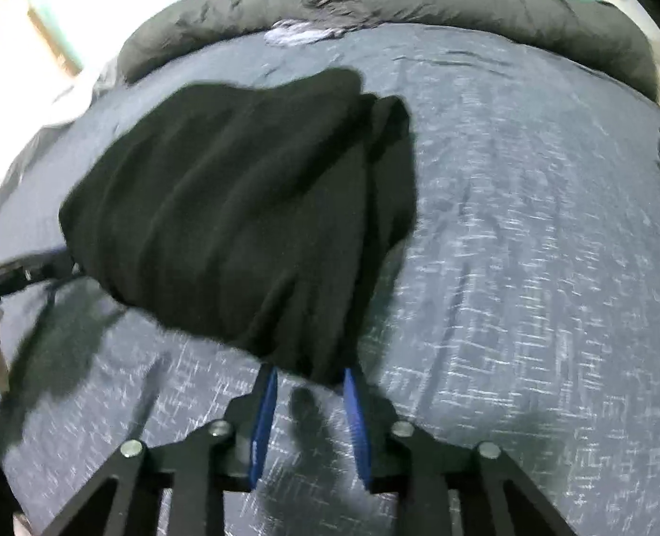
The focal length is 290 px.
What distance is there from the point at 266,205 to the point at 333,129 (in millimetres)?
63

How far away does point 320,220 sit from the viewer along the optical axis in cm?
14.1

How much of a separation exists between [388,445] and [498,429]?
81mm

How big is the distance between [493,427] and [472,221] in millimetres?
131

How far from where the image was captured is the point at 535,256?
0.160 m

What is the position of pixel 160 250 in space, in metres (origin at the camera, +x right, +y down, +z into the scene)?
(-0.090, -0.011, 0.138)

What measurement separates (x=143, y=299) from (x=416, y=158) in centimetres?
22.7

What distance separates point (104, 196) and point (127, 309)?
9.5cm

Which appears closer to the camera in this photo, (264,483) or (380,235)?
(264,483)

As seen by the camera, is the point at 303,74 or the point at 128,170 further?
the point at 303,74

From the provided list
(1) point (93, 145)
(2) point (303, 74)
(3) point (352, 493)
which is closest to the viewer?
(3) point (352, 493)

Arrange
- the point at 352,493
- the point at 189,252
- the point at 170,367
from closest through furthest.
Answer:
the point at 352,493 < the point at 189,252 < the point at 170,367

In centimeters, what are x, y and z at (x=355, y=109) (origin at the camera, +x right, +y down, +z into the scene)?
(1.9, -10.6, 17.3)

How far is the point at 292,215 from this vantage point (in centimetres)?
14.4

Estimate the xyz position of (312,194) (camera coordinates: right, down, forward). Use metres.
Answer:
(-0.009, -0.039, 0.150)

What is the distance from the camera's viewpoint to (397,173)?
0.200 meters

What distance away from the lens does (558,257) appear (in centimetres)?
15.6

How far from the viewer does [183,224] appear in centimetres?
14.0

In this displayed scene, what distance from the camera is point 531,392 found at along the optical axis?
0.380 feet

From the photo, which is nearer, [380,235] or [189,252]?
[189,252]

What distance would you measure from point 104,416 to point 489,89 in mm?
530

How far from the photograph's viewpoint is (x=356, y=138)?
172mm

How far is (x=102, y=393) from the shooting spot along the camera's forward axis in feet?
0.488
